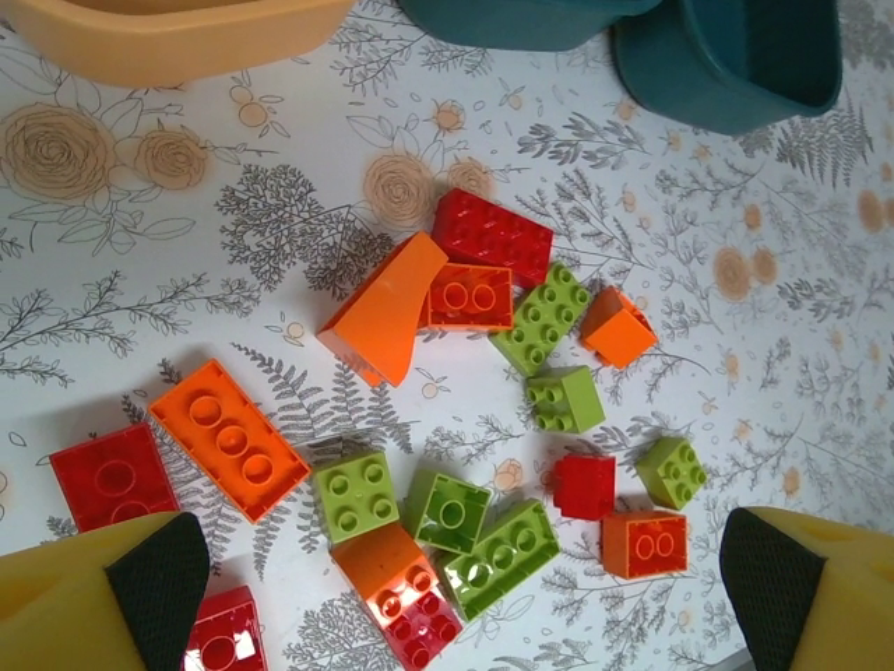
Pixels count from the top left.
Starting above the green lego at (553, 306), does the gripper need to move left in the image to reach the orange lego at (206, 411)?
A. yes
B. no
A

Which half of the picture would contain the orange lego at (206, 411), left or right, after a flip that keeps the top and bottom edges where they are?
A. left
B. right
B

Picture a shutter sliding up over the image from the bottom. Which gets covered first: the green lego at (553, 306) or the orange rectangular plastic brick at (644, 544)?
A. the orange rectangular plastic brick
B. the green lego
A

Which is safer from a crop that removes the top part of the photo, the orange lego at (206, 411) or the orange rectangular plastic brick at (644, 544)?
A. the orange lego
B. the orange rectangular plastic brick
B

